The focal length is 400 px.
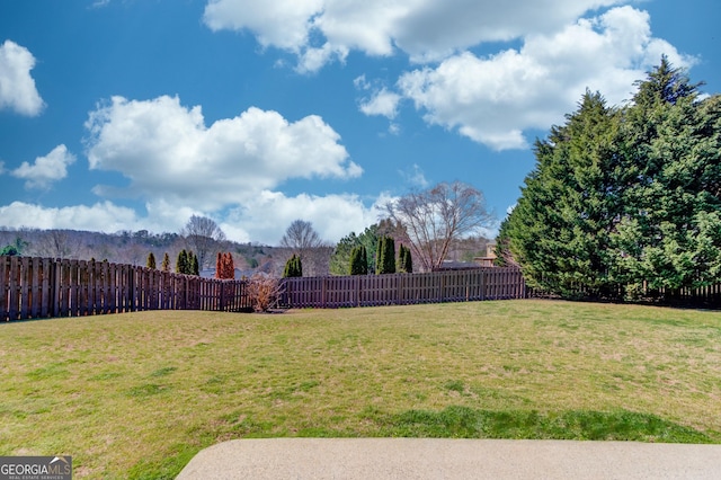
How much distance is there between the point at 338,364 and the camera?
6359 mm

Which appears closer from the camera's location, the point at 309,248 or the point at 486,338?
the point at 486,338

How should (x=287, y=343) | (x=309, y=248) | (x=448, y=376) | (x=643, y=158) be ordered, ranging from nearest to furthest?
(x=448, y=376)
(x=287, y=343)
(x=643, y=158)
(x=309, y=248)

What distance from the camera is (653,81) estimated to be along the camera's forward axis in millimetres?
16812

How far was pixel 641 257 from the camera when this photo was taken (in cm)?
1311

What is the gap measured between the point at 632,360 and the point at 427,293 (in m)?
11.8

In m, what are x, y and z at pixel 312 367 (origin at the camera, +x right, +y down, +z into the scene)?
(-0.74, 1.99, 6.16)

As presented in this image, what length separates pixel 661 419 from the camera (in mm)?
4562

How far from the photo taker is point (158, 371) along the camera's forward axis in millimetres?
5734

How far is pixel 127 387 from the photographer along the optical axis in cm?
506

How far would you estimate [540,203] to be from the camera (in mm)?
16172

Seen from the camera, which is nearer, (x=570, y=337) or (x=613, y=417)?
(x=613, y=417)

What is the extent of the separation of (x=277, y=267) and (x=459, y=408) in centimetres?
4729

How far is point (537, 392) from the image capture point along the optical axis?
5.24 m

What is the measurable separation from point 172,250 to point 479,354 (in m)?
57.0

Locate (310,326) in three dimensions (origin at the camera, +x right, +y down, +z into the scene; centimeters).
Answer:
(-131, 225, 1033)

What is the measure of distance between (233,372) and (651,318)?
11160 mm

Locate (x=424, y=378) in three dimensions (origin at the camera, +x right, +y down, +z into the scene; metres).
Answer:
(0.92, 1.98, 5.70)

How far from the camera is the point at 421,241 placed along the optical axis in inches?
1489

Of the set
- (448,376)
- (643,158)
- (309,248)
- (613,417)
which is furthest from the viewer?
(309,248)

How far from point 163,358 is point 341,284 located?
1293 cm

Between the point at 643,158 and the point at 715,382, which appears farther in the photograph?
the point at 643,158

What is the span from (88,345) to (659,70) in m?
21.7
